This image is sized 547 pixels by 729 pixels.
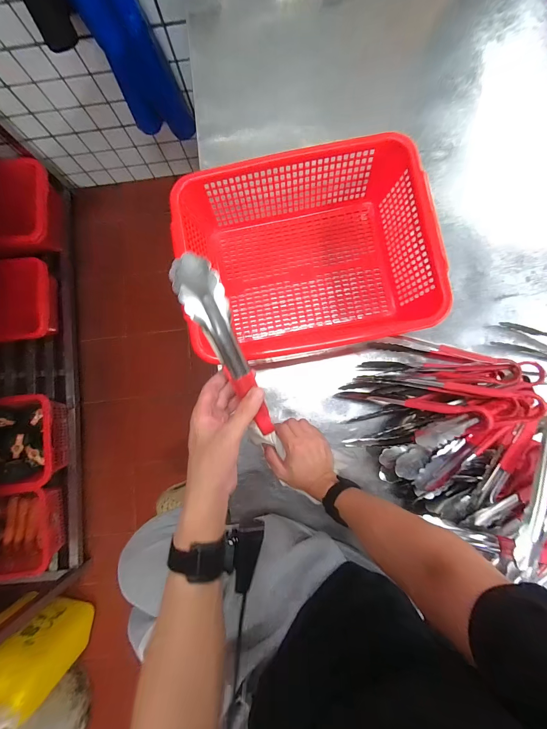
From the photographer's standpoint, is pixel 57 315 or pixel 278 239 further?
pixel 57 315

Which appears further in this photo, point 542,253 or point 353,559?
point 542,253

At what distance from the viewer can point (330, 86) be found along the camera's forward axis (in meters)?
0.841

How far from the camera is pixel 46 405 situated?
118.8 cm

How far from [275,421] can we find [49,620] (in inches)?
55.27

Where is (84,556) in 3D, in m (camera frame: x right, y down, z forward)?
(-0.827, 0.842, 1.300)

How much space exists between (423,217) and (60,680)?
6.093 ft

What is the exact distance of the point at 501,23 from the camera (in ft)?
2.201

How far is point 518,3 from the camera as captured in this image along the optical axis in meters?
0.663

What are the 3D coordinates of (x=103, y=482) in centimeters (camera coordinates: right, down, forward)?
(-78.3, 54.4, 137.0)

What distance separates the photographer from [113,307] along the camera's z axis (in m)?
1.556

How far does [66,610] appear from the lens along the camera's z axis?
4.011ft

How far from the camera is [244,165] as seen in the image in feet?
1.688

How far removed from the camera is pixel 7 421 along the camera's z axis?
1237 mm

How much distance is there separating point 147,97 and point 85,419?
127.8 cm

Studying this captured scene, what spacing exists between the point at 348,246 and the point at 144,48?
962 mm

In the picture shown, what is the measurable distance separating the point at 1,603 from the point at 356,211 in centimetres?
211.0

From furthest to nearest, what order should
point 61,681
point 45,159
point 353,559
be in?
point 45,159, point 61,681, point 353,559

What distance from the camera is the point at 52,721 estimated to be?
105.1 centimetres

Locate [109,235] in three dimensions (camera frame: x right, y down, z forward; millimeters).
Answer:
(-832, -657, 1511)

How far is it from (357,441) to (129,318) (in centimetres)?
145.3

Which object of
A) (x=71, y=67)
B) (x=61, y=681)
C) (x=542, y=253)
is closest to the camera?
(x=542, y=253)
